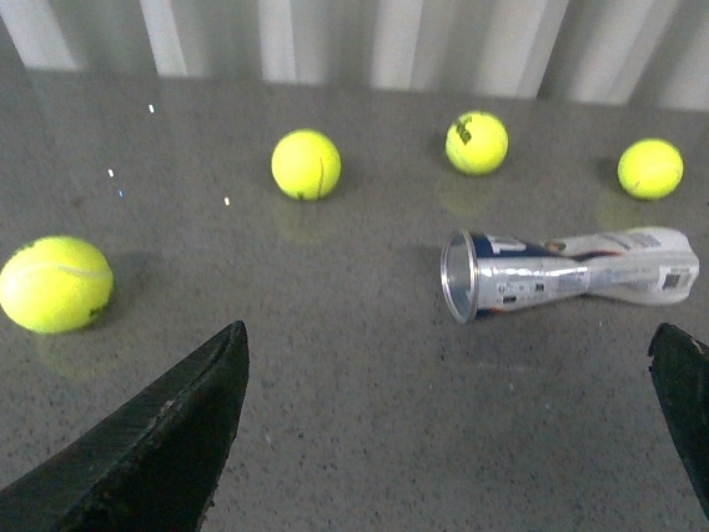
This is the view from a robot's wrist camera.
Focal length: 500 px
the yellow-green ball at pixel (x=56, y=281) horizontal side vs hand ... left
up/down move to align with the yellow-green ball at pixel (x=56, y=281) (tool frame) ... down 5 inches
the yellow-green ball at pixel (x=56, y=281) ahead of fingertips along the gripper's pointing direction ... 8 inches
